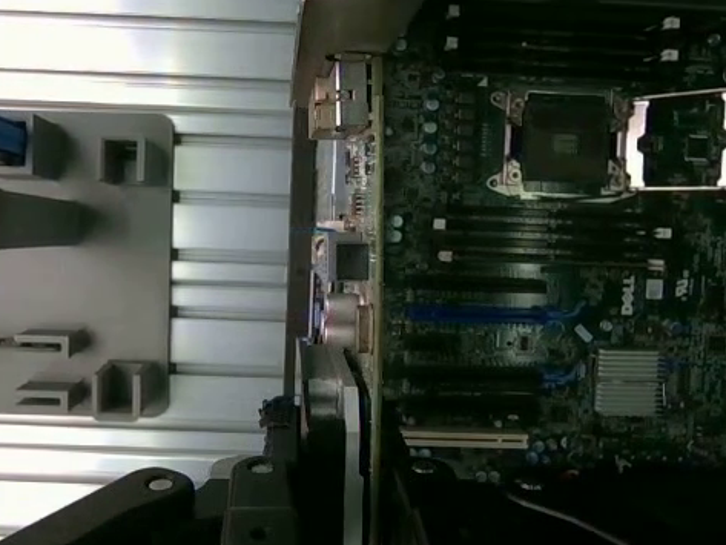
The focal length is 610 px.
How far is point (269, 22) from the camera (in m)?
0.412
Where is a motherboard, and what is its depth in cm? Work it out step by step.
Position in the image: (573, 163)
Edge pixels: (546, 467), (574, 12)
Size in the image = sqrt((574 - 546)**2 + (467 - 12)**2) = 456 px
Physical size ~ 30.3 cm
Depth = focal length * physical size / size in the image = 610 * 30.3 / 456 = 40.5 cm
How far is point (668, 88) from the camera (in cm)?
40.1
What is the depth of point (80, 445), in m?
0.421
